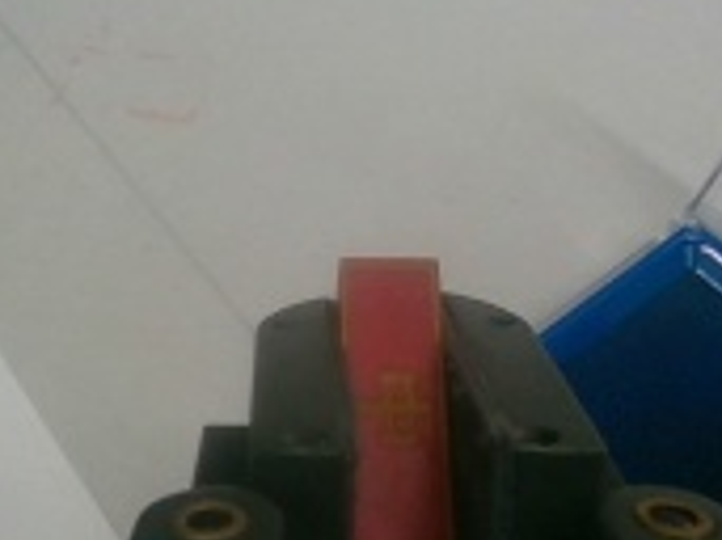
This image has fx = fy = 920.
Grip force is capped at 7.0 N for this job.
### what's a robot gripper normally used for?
It's used to grasp, hold and move objects.

### I want to know how far the point at column 563, row 158 is from the camera.
242 mm

### How far away does the small red block seen at column 394, row 432 sit from the point where this was shot?
93 mm

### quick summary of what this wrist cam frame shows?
A red block-like piece sits between dark gripper parts at the bottom, over a pale surface with a blue container-like object at the right edge.

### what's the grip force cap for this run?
The grip force cap is 7.0 N.

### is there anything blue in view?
Yes, there's a blue object at the right edge.

